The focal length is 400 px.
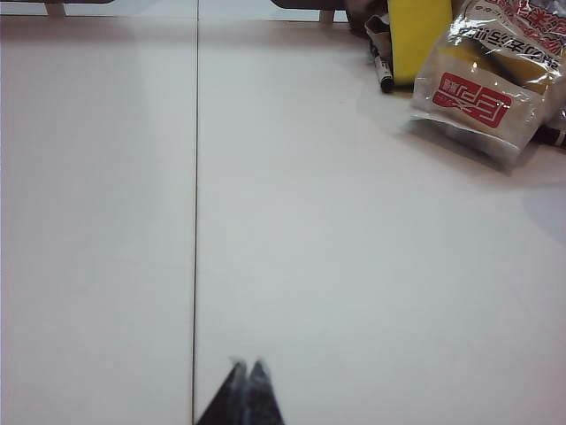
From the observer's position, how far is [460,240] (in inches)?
11.29

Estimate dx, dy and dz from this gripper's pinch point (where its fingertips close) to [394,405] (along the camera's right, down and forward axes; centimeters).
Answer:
(6.0, 5.7, 9.9)

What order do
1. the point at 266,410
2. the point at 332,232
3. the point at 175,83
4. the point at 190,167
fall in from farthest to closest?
the point at 175,83 > the point at 190,167 > the point at 332,232 > the point at 266,410

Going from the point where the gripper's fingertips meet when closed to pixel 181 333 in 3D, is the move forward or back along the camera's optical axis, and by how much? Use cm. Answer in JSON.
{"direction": "forward", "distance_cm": 12.0}

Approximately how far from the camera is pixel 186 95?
0.424 metres

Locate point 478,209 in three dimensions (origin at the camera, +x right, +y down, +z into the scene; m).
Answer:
(0.148, -0.001, 0.315)

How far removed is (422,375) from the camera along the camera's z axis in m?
0.208

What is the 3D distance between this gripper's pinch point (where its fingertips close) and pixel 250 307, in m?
0.137

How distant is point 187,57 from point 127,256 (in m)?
0.328

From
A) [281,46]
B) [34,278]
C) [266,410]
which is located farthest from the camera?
[281,46]

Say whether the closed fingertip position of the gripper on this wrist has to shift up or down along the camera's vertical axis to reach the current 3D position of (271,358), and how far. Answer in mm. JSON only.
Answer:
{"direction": "down", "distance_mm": 39}

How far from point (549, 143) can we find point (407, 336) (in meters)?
0.296

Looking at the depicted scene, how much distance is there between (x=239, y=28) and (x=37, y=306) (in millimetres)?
500

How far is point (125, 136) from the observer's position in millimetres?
356

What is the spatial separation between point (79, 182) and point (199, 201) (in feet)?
0.304

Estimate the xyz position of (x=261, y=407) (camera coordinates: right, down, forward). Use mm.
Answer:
(-5, 38, 79)

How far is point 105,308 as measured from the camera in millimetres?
224

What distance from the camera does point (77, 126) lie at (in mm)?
363

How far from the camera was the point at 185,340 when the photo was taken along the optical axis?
0.213 metres

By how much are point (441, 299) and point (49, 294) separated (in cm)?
22.9

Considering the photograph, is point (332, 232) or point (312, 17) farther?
point (312, 17)

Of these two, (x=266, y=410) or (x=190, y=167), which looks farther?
(x=190, y=167)

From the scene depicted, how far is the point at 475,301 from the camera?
247mm

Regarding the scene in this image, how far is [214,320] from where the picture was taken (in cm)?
22.3

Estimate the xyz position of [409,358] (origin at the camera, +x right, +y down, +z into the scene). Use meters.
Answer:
(0.065, 0.078, 0.215)

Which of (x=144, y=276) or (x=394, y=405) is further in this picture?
(x=144, y=276)

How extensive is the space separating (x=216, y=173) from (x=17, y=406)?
199 millimetres
